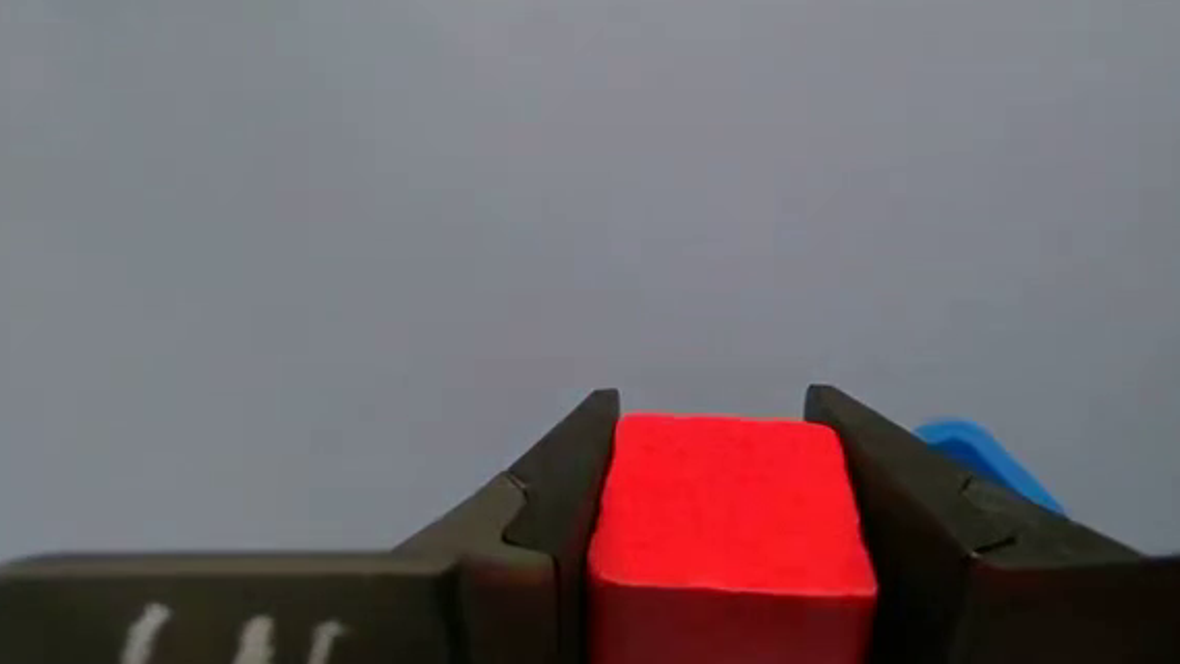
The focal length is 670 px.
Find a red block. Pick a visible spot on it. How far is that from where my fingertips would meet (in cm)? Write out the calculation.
Where the fingertips would meet: pixel (708, 413), depth ~ 10.9 cm
Red block: pixel (728, 526), depth ~ 7.2 cm
Forward = object depth - fingertip depth = 7.2 - 10.9 = -3.7 cm
Right of the fingertips ~ -0.1 cm
Down from the fingertips ~ 0.6 cm
Distance = sqrt(forward**2 + right**2 + down**2) = sqrt((-3.7)**2 + (-0.1)**2 + 0.6**2) = 3.7 cm
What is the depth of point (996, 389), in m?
0.198
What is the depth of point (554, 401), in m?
0.228
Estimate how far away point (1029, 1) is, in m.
0.245
